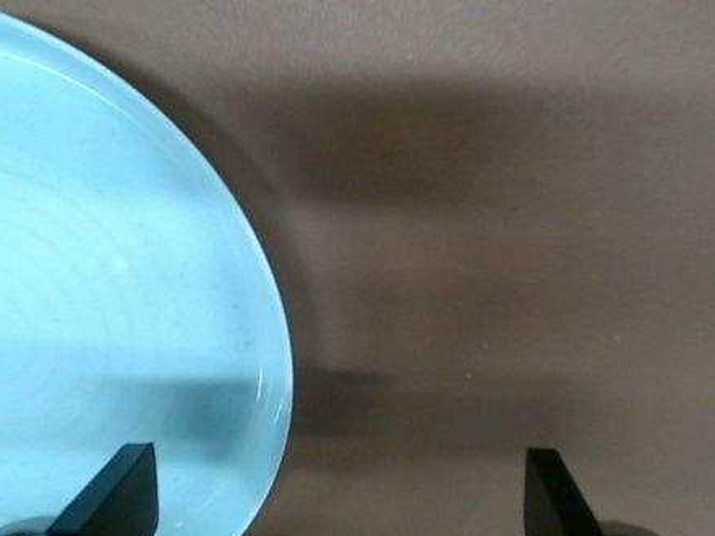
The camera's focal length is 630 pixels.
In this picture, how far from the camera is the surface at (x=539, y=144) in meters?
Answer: 0.157
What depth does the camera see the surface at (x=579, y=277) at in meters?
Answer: 0.169
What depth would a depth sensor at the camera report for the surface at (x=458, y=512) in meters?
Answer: 0.198
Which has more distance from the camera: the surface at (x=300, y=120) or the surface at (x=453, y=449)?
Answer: surface at (x=453, y=449)
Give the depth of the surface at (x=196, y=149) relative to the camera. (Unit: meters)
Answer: 0.159
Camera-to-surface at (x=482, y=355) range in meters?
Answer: 0.179
